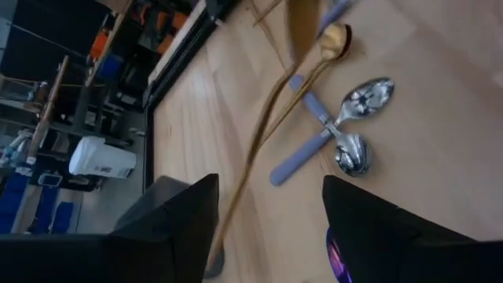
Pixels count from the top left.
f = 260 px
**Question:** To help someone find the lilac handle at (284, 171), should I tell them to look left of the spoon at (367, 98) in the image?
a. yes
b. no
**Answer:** a

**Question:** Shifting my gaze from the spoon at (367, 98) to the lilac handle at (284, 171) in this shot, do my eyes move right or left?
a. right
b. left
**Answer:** b

